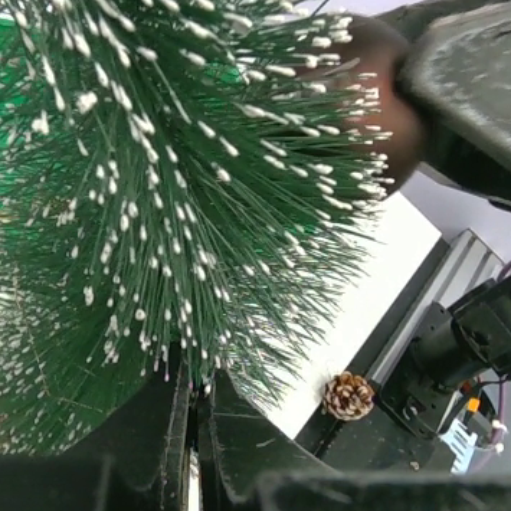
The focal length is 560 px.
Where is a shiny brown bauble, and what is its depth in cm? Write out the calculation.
Pixel: (377, 46)
Edge pixels: (358, 16), (401, 185)
Size in the image = sqrt((401 - 358)^2 + (185 - 16)^2) = 174 px
Real size ≈ 3.9 cm
Depth = focal length * real size / size in the image = 560 * 3.9 / 174 = 12.6 cm
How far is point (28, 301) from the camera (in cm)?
16.5
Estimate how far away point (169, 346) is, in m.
0.133
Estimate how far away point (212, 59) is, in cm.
10.4
